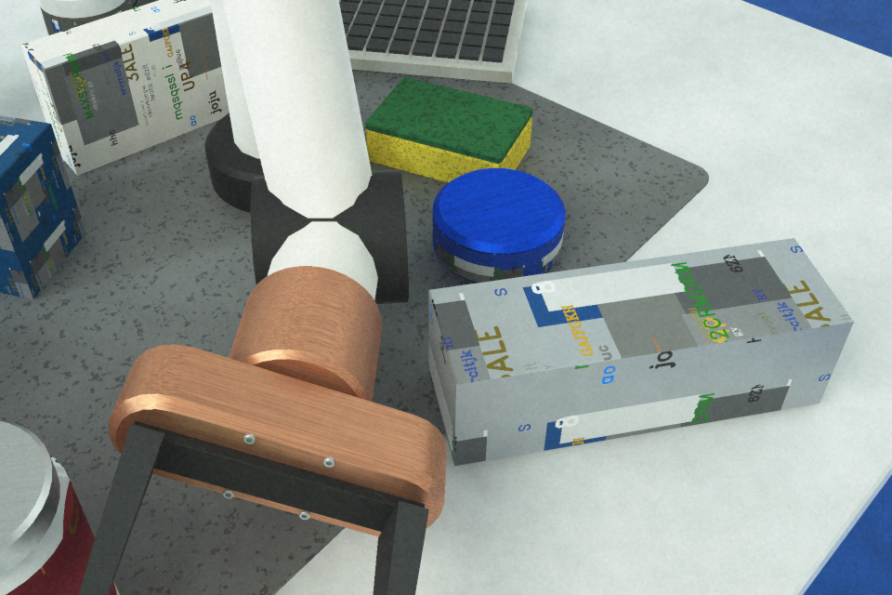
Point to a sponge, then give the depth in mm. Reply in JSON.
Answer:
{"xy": [446, 131], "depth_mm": 691}

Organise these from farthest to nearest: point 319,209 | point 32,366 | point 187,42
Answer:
point 187,42 > point 32,366 > point 319,209

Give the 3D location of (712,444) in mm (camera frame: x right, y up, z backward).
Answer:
(146, -81, -544)

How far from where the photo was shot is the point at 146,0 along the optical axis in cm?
85.8

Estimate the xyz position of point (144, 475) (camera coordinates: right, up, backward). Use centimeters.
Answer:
(-11.5, -6.8, -38.0)

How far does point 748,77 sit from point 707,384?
38.1 cm

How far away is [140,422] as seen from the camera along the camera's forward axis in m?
0.401

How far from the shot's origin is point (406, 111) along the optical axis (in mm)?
709

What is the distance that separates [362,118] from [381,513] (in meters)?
0.412

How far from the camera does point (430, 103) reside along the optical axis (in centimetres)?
71.6

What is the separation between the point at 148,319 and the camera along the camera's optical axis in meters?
0.606

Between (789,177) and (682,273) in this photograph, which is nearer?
(682,273)

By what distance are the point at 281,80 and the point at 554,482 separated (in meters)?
0.250

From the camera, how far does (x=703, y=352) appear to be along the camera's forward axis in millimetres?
507

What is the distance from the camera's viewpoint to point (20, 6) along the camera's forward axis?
88.9 cm

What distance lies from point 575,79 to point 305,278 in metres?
0.414

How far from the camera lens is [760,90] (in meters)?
0.799

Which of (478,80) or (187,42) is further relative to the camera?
(478,80)
